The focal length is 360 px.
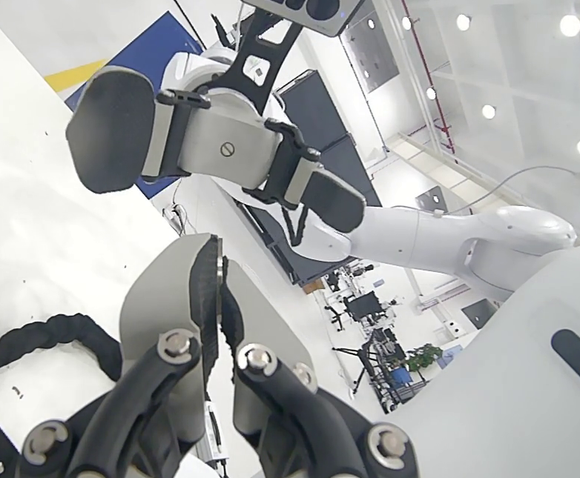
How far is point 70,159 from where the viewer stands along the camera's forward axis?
0.514 meters

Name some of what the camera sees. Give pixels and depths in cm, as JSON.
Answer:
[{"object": "lock", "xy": [46, 331], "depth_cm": 28.3}]

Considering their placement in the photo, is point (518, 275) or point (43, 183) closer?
point (43, 183)

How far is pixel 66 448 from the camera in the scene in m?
0.059

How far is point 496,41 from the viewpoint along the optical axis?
16.930 ft

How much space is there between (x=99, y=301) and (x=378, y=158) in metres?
7.629

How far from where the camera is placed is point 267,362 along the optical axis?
0.278 feet

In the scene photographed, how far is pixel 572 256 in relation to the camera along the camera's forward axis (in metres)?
0.421

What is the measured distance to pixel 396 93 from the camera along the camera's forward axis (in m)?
7.162

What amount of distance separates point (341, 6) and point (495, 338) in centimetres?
37.5

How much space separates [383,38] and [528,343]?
736.7 centimetres

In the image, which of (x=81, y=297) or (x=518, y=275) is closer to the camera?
(x=81, y=297)

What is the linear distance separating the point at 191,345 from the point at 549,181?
6.713 metres

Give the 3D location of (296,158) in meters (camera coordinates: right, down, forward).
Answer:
(0.003, -0.047, 0.216)

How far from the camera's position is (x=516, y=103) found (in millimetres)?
5482

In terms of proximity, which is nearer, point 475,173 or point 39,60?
point 39,60

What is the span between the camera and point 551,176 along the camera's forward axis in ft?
18.245

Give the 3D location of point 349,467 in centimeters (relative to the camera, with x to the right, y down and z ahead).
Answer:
(1.1, 4.3, 6.6)
